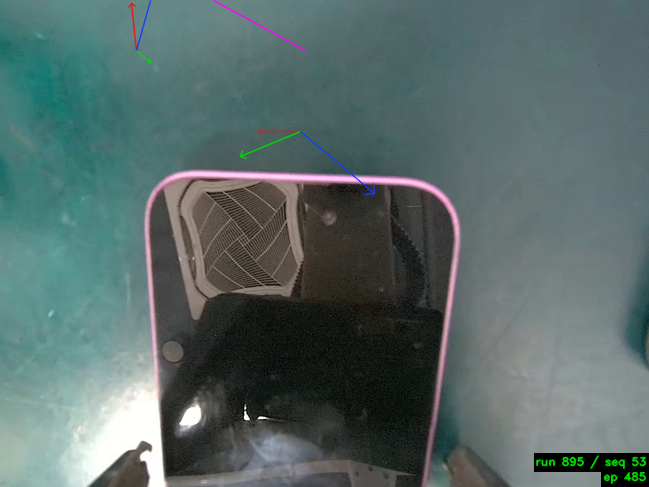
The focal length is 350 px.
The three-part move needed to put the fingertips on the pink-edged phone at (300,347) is 0.002 meters to the right, 0.033 meters up and 0.007 meters forward.
